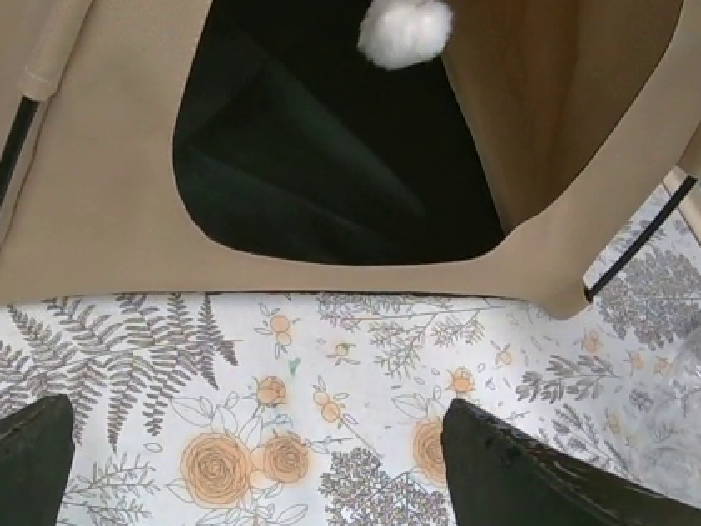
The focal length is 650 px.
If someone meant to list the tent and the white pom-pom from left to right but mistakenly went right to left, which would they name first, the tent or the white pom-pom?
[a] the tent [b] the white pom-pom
b
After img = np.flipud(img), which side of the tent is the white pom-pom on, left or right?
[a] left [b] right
b
